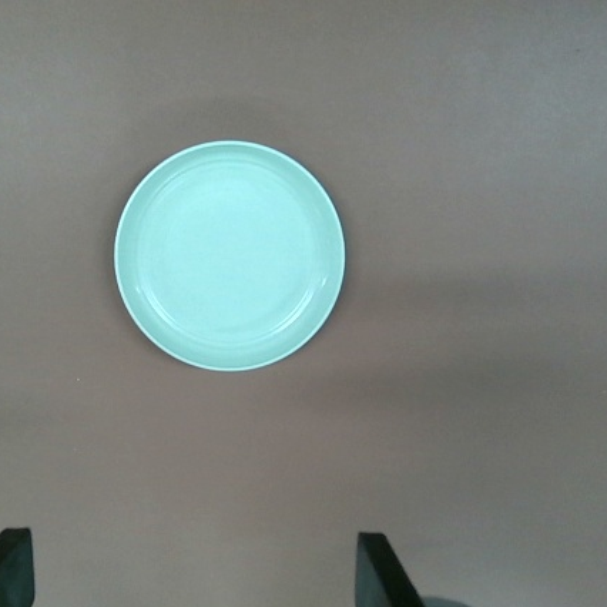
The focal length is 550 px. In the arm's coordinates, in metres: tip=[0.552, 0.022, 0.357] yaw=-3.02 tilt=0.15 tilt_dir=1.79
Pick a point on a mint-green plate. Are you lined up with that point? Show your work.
Mint-green plate: at (230, 255)
Spot straight below the gripper: (214, 308)
Gap right in the picture: about 0.015 m
Gap up in the picture: about 0.048 m
Picture right, in the arm's axes = (cos(yaw), sin(yaw)) = (cos(-3.02), sin(-3.02)) = (-0.993, -0.121)
Picture up, in the arm's axes = (-sin(yaw), cos(yaw)) = (0.121, -0.993)
Move = gap right * picture right + gap up * picture up = 0.015 * (-0.993, -0.121) + 0.048 * (0.121, -0.993) = (-0.009, -0.049) m
Goal = tip + move = (0.552, 0.022) + (-0.009, -0.049) = (0.543, -0.027) m
Length of the move = sqrt((-0.009)^2 + (-0.049)^2) = 0.050 m
Lined up (within 0.02 m)? 0.050 >= 0.02, so no
